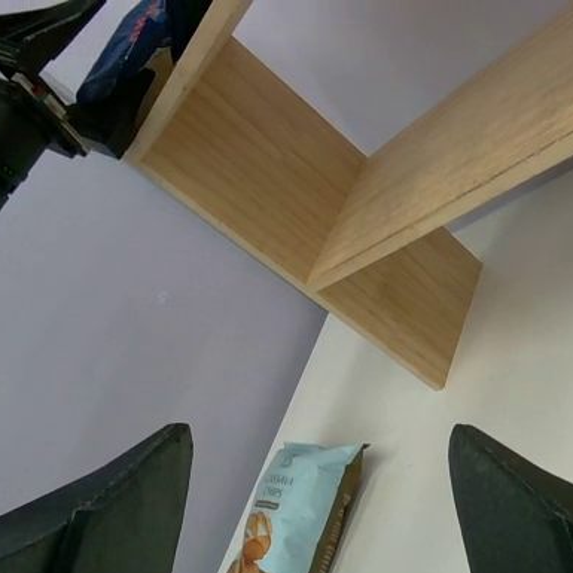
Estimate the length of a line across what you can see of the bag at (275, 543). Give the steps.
Actual size ≈ 11.1 cm
Endpoints: (244, 531), (329, 564)
Apparent size = √((329 - 244)² + (564 - 531)²) = 91 px
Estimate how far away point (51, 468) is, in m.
0.836
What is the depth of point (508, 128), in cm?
43.1
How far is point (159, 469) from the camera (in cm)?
12.4
